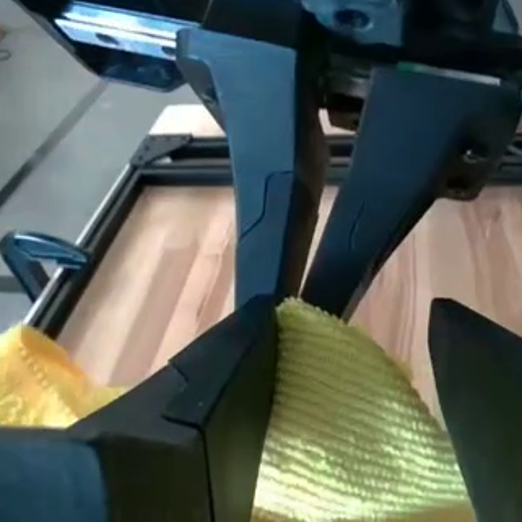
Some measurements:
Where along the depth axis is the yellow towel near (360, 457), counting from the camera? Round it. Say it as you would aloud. Ten centimetres
